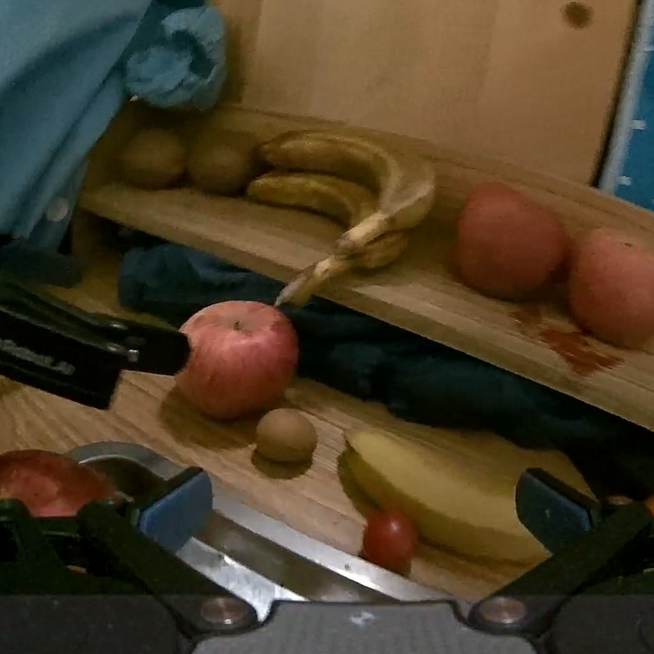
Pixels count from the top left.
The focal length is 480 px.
right or left: where does the cherry tomato @ (389,538) have to go to get to the small brown fruit @ (285,436)? -> Left.
right or left: where does the yellow banana have to go to get to the small brown fruit @ (285,436)? -> Left.
Considering only the image's vertical axis, to reach the small brown fruit @ (285,436), which way does the cherry tomato @ (389,538) need to move? -> Up.
Is the metal tray @ (244,554) sitting left or right of the cherry tomato @ (389,538) in the photo? -> Left.
